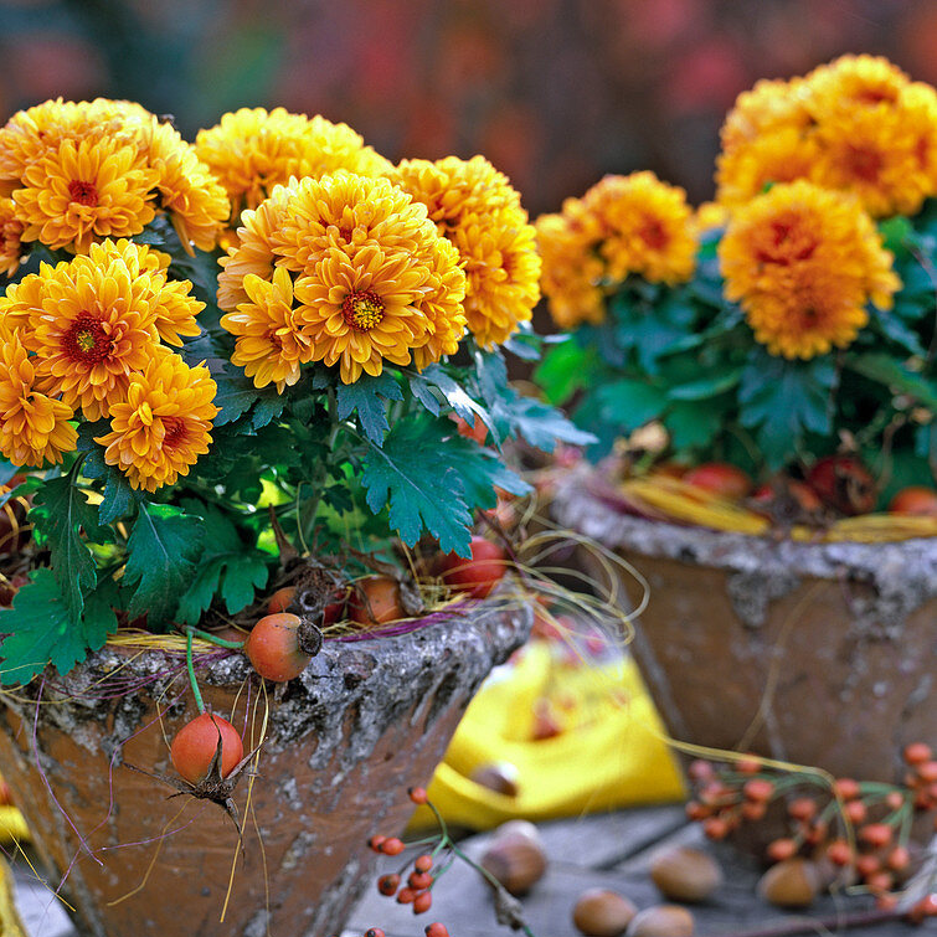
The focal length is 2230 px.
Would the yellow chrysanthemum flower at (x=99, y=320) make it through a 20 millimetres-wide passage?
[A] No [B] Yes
[A]
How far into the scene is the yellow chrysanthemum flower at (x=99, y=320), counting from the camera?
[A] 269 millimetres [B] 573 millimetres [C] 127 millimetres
[B]
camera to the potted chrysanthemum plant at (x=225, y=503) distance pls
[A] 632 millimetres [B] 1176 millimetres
[A]
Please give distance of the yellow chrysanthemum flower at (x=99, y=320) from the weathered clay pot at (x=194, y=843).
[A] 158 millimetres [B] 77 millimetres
[A]
